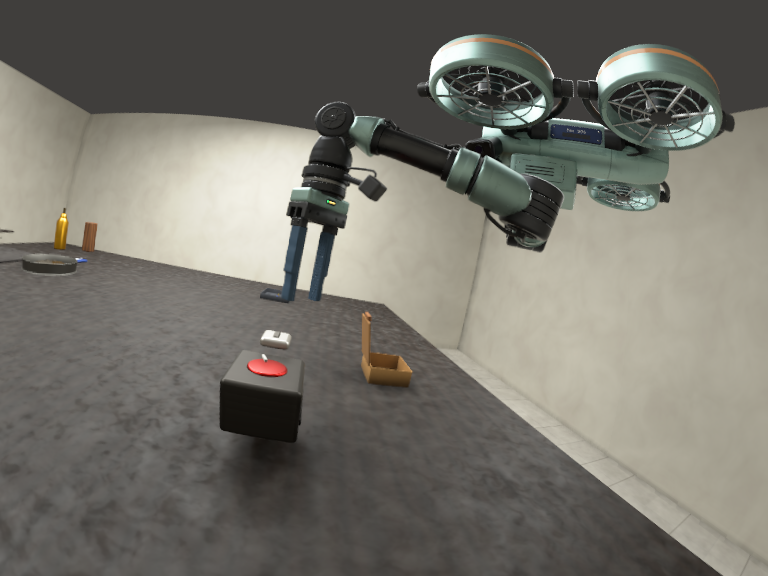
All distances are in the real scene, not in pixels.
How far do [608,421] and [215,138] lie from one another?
544.9cm

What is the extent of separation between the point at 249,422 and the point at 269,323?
0.860m

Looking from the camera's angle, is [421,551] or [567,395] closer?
[421,551]

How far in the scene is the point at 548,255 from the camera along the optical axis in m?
3.029

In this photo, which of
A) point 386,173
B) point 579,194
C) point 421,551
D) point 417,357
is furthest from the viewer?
point 386,173

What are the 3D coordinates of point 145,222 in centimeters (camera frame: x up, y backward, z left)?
(93.3, -344.6, 339.6)

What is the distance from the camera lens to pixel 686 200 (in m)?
1.433

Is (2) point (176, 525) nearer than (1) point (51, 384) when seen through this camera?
Yes

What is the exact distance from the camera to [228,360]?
0.742 meters

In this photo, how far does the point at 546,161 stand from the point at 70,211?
6.020 m

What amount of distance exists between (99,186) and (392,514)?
5.528 metres

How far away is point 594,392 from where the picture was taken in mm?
2098

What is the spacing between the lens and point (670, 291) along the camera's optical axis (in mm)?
1560

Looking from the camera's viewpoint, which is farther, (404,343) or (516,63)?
(404,343)

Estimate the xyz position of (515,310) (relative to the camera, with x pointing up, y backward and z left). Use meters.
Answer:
(-0.268, -3.464, -1.564)

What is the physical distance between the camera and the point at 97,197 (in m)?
3.176

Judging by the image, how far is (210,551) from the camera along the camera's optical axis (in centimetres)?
21.1

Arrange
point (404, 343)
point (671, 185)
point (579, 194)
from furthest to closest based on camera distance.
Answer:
1. point (579, 194)
2. point (671, 185)
3. point (404, 343)

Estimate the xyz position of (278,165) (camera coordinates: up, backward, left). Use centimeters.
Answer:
(164.1, -377.9, 141.3)

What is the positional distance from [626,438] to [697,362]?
796mm

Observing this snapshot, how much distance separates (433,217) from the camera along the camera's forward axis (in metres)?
4.311

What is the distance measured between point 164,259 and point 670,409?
563.3cm

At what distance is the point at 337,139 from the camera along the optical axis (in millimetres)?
377
